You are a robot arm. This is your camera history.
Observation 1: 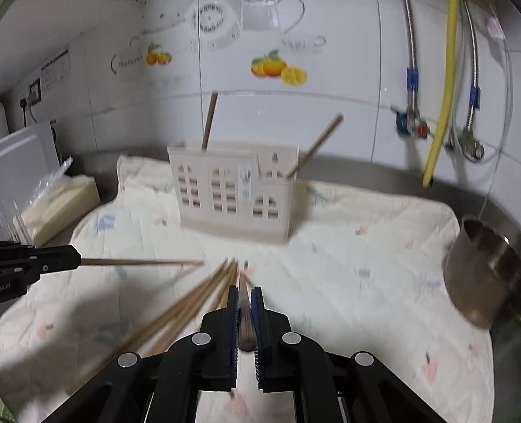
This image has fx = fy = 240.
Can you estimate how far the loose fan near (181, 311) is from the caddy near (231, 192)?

176 mm

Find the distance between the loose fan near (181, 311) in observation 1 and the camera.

245 mm

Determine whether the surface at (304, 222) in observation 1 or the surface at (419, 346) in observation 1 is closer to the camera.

The surface at (419, 346) in observation 1

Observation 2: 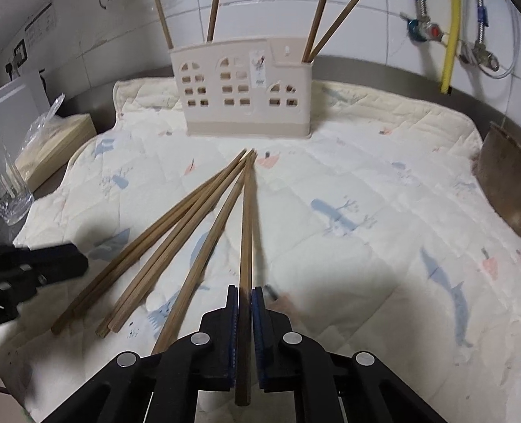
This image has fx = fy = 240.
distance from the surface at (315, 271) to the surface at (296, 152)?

170 mm

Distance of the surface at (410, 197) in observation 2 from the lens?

218 mm

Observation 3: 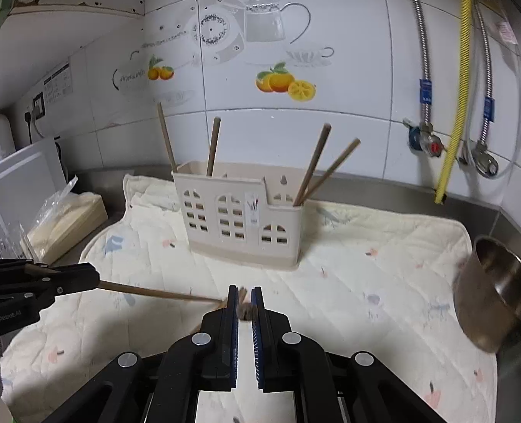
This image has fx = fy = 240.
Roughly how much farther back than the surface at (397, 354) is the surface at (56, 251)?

158 mm

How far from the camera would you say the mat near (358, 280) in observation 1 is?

299 mm

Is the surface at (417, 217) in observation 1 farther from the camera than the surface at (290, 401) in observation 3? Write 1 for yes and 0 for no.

1

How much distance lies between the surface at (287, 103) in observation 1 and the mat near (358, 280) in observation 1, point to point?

315 mm

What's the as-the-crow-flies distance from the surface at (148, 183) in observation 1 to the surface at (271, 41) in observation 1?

382 mm

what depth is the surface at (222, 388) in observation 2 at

58 mm

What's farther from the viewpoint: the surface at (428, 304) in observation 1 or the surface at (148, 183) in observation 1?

The surface at (148, 183) in observation 1

